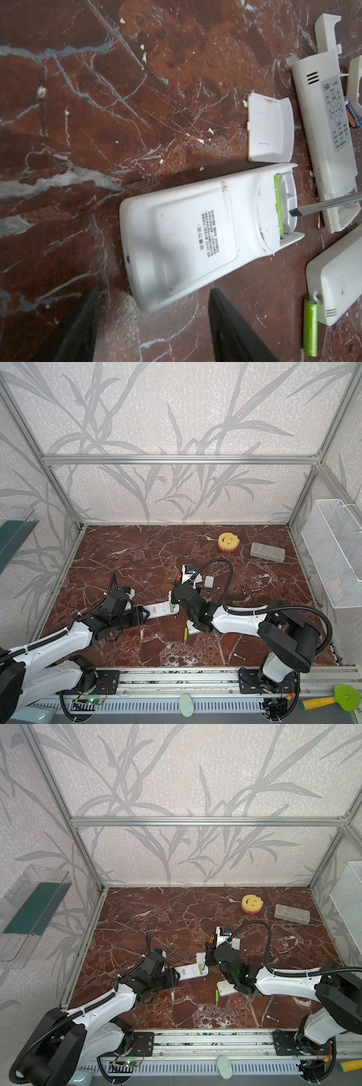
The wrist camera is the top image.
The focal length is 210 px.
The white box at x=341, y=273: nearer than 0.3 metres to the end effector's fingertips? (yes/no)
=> yes
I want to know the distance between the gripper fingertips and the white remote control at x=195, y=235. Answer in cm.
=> It measures 3.8 centimetres.
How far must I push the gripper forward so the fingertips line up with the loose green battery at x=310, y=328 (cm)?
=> Roughly 4.6 centimetres ahead of the tips.
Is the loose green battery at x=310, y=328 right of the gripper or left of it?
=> Easy: right.
